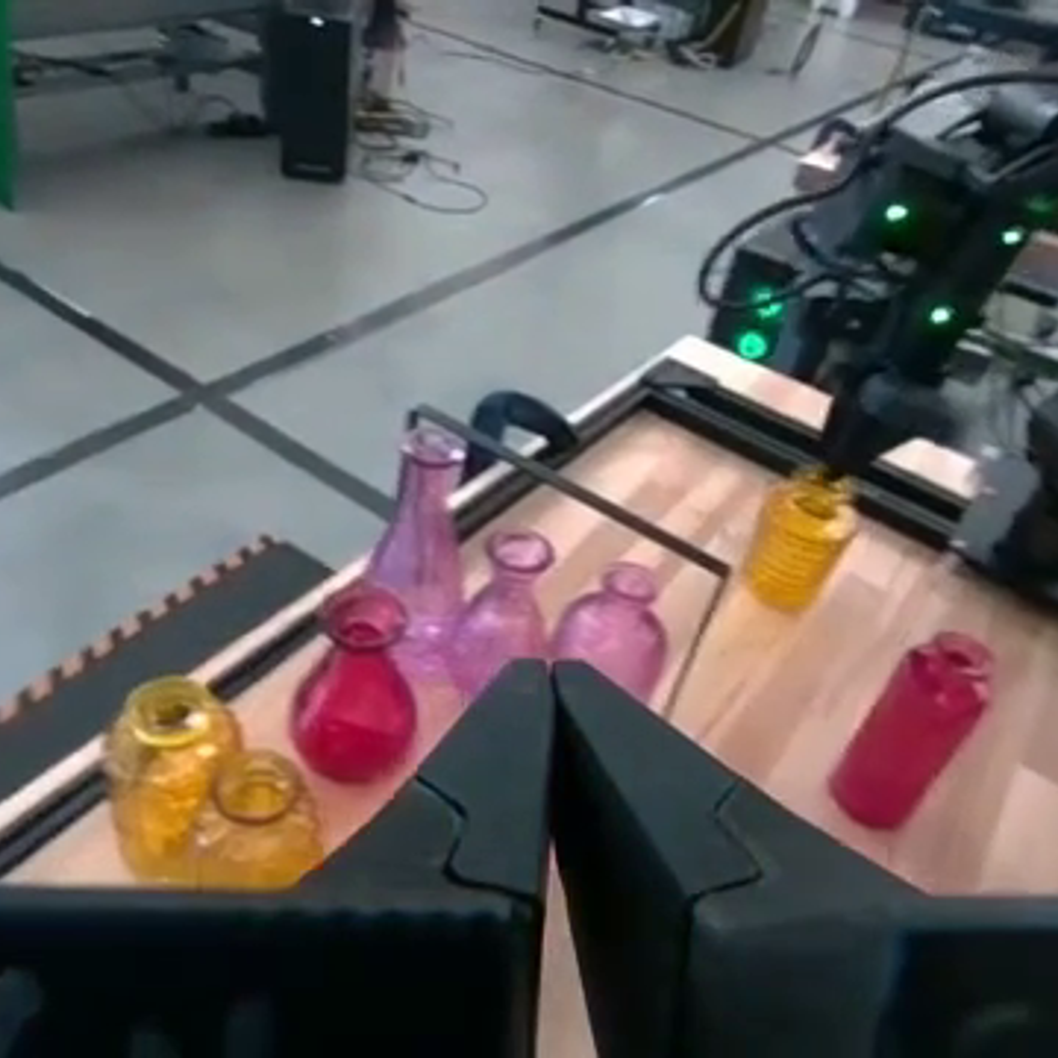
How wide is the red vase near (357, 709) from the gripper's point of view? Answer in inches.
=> Something like 2.0 in.
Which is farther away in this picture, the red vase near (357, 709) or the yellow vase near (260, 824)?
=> I'd go with the red vase.
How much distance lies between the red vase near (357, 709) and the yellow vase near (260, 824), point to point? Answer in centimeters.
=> Somewhere around 11.3 cm.
